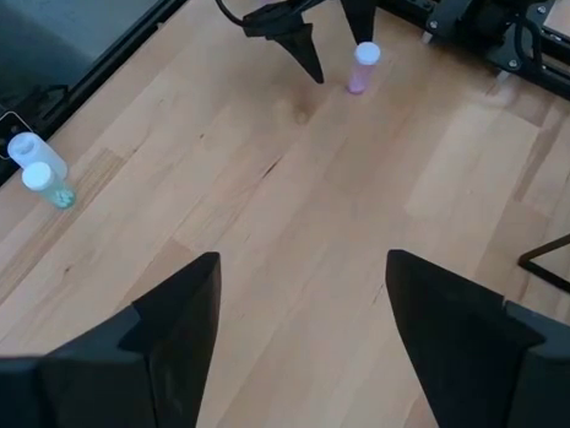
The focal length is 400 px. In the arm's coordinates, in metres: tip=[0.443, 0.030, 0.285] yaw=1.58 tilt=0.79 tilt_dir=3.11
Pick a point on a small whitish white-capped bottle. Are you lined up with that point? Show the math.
Small whitish white-capped bottle: pixel (43, 180)
Spot straight below the gripper: (270, 351)
Gap right in the image ≈ -0.217 m
Gap up in the image ≈ 0.144 m
Image right, in the arm's axes = (cos(yaw), sin(yaw)) = (cos(1.58), sin(1.58)) = (-0.009, 1.000)
Image up, in the arm's axes = (-sin(yaw), cos(yaw)) = (-1.000, -0.009)
Move = gap right × image right + gap up × image up = -0.217 × (-0.009, 1.000) + 0.144 × (-1.000, -0.009) = (-0.142, -0.218) m
New position = tip + move = (0.443, 0.030) + (-0.142, -0.218) = (0.301, -0.188) m
Distance to move = √((-0.142)² + (-0.218)²) = 0.260 m
Lined up (within 0.02 m)? 0.260 ≥ 0.02, so no
